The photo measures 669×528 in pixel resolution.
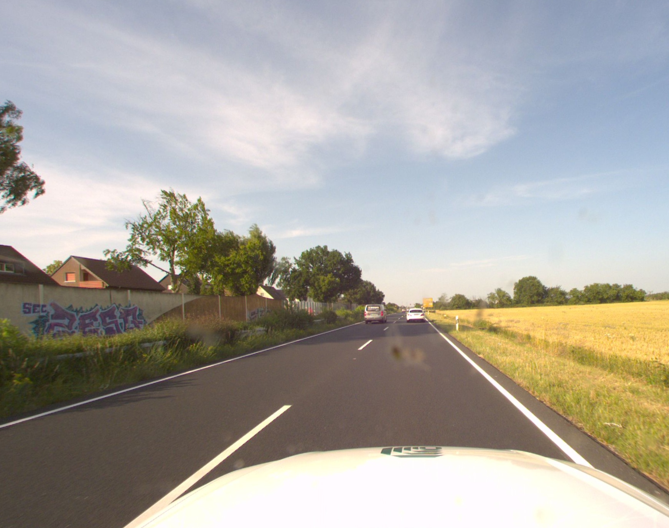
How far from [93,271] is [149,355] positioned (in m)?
54.5

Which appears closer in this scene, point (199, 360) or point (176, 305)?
point (199, 360)

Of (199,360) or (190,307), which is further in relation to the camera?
(190,307)

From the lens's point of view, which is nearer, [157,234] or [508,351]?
[508,351]

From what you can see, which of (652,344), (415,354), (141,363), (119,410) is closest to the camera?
(119,410)

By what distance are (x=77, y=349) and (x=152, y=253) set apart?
40.3m

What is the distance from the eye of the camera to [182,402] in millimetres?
6678

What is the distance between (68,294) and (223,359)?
16.1 m

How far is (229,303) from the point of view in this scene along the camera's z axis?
42383 millimetres

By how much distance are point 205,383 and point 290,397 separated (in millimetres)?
2736

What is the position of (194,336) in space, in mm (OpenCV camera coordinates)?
(-4336, 2376, 12869)

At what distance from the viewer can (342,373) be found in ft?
28.9

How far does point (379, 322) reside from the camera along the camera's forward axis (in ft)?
114

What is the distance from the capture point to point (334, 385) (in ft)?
24.2

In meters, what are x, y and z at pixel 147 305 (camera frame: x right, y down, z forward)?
(-13.30, 3.18, 30.43)

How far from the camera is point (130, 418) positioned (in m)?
5.92

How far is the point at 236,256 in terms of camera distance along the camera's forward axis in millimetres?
50584

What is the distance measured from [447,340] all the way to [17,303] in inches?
835

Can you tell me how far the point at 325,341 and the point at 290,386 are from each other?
9.94 metres

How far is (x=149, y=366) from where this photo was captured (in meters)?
9.81

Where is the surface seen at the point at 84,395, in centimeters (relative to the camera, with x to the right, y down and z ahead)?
(-462, 252, 789)

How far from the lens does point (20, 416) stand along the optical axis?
6397 mm

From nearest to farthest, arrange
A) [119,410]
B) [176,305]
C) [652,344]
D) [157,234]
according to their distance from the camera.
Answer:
[119,410]
[652,344]
[176,305]
[157,234]
